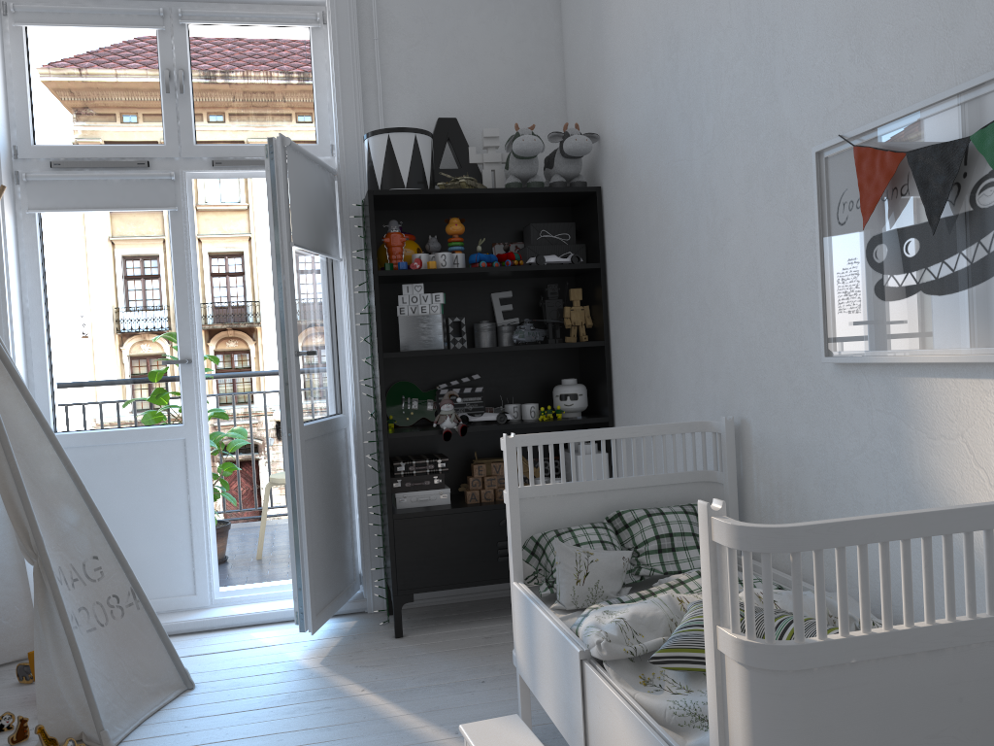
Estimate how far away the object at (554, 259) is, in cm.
341.7
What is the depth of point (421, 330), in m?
3.28
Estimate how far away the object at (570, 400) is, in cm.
353.0
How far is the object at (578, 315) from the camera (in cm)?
350.9
